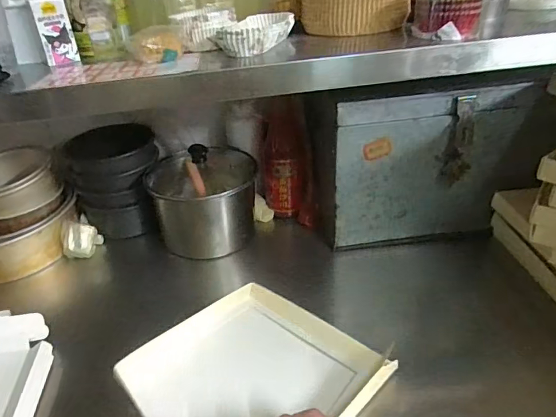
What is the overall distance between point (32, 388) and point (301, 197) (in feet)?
1.654

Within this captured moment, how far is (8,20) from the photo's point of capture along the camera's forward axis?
0.567 metres

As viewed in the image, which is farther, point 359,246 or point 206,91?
point 206,91

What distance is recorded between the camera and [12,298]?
704 mm

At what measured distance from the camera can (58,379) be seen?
535 mm

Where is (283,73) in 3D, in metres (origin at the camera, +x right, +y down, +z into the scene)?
(0.006, -0.166, 0.527)

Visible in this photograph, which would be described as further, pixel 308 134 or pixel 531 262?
pixel 308 134

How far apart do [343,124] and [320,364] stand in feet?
1.030

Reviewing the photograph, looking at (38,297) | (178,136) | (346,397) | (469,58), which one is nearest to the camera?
(346,397)

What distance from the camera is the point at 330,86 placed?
54.5 cm

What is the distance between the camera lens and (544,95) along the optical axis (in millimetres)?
613

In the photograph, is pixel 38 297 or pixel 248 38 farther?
pixel 38 297

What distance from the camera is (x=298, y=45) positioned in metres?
0.637

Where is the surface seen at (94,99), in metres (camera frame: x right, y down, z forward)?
(-0.354, -0.210, 0.794)

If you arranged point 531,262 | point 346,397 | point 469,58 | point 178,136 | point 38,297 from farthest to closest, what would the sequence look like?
point 178,136 > point 38,297 > point 531,262 > point 469,58 > point 346,397

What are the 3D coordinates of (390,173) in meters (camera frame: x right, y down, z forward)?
(0.165, -0.052, 0.651)

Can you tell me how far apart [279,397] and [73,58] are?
0.544 m

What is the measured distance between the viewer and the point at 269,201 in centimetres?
78.8

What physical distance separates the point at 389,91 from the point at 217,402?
43.5cm

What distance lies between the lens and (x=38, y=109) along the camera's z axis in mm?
742

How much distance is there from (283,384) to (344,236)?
0.274 metres

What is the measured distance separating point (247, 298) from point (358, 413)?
213 mm

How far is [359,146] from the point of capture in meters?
0.621
